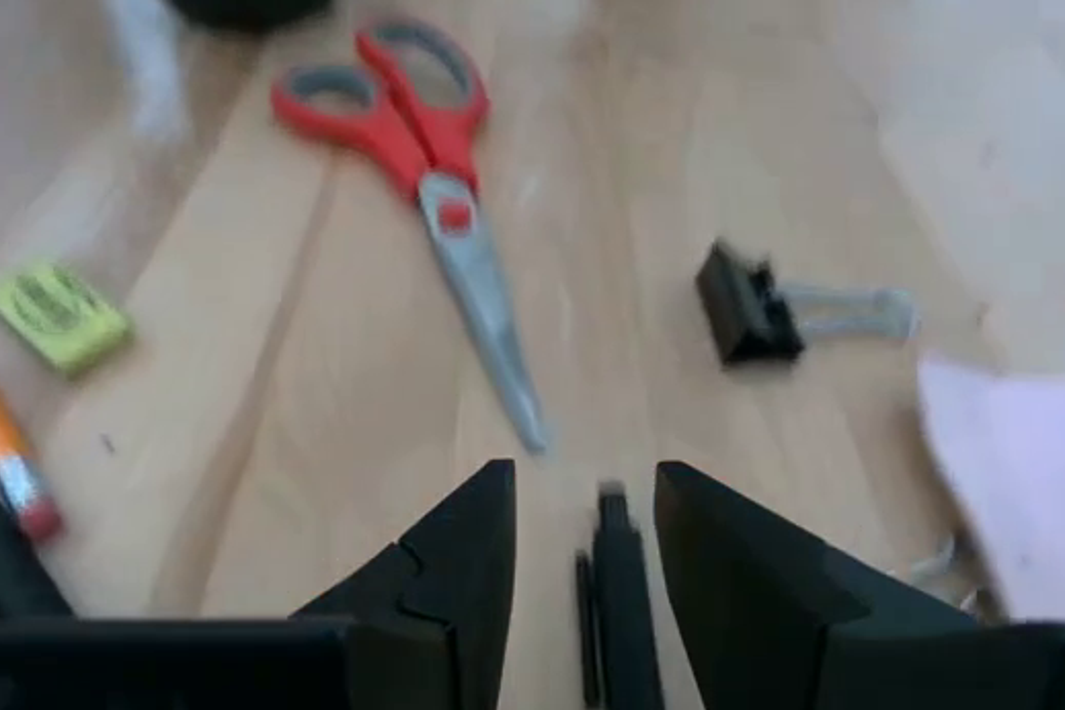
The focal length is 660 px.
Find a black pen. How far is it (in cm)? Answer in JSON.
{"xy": [610, 604], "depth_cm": 12.5}
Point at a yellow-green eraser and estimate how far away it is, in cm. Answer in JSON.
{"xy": [52, 314], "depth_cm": 16.9}
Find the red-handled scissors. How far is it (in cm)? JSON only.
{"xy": [409, 142], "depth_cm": 21.7}
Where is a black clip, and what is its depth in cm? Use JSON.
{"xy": [750, 308], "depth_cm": 16.6}
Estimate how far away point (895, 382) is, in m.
0.166
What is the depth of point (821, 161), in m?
0.225
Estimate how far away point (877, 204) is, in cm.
21.1
